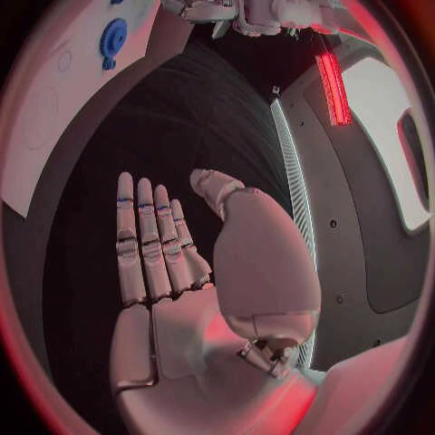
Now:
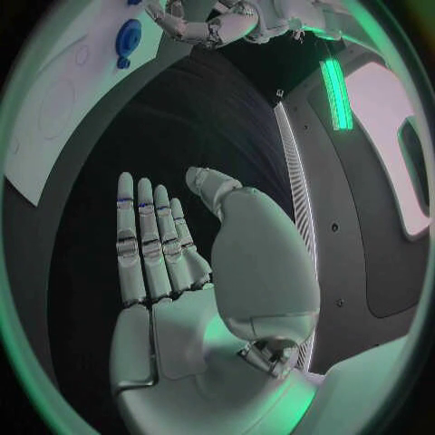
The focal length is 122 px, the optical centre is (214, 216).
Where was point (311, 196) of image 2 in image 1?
[309, 194]
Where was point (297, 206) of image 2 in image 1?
[295, 204]
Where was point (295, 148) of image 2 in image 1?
[293, 145]
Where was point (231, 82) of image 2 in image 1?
[227, 81]
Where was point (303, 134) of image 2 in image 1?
[300, 131]
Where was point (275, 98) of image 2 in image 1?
[271, 95]
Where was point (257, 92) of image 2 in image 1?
[254, 91]
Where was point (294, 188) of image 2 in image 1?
[292, 186]
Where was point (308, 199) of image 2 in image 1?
[306, 197]
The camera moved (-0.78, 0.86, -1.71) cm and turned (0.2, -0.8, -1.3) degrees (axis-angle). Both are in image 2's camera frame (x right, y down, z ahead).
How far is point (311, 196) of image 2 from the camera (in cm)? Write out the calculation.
Same point in image 1: (309, 194)
Lens distortion: too large to triangulate
Depth by eye ≈ 144.3 cm
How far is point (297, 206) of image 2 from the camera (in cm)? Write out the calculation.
Same point in image 1: (295, 204)
Lens distortion: too large to triangulate
Depth by eye ≈ 163.4 cm
